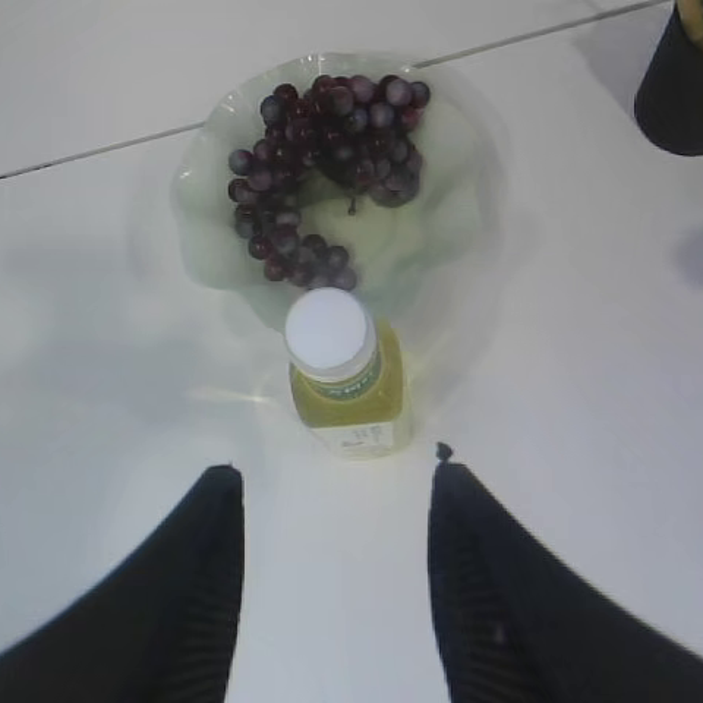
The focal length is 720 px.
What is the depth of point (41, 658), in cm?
6.8
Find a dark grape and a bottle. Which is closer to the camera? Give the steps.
Dark grape: pixel (240, 160), depth ≈ 52.0 cm
Bottle: pixel (347, 380), depth ≈ 33.1 cm
Comparison: 33.1 < 52.0
Answer: bottle
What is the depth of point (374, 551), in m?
0.480
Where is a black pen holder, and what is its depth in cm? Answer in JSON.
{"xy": [696, 103], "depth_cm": 48.2}
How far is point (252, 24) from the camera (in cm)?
63.1
